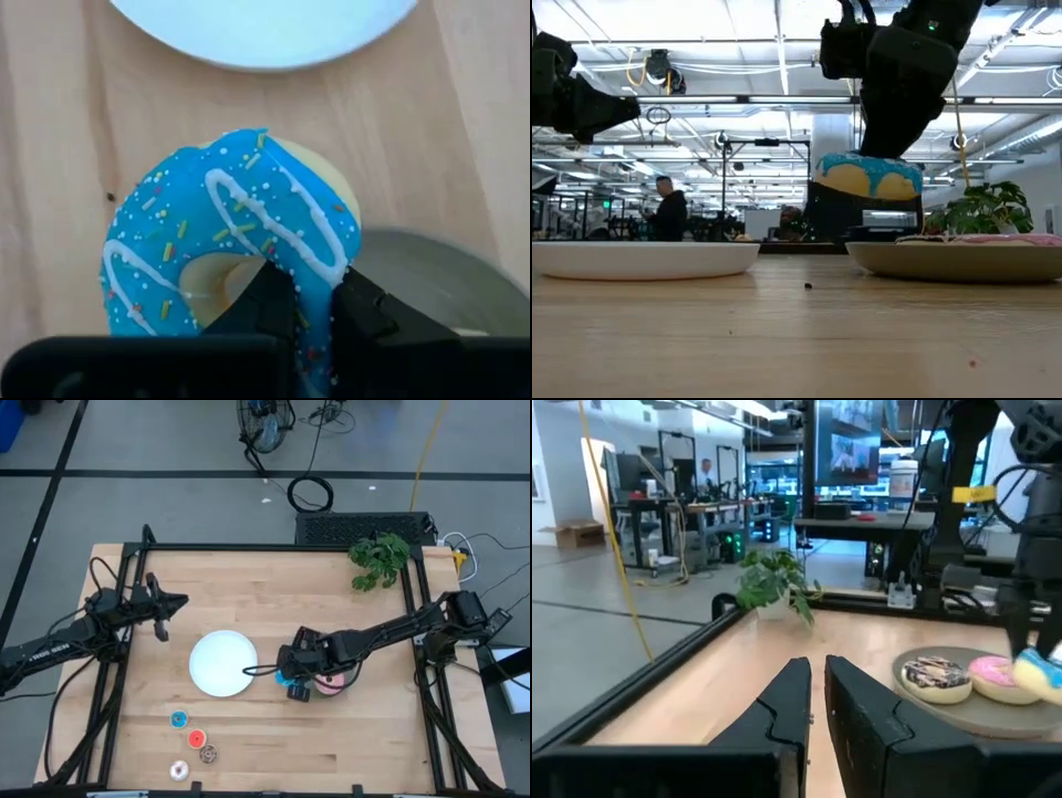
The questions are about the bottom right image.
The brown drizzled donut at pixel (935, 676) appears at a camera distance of 16.7 in.
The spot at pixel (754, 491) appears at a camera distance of 183.5 in.
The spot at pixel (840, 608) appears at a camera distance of 29.1 in.
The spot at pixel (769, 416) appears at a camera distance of 183.5 in.
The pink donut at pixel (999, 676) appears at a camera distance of 16.6 in.
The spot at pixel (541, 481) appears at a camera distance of 180.9 in.
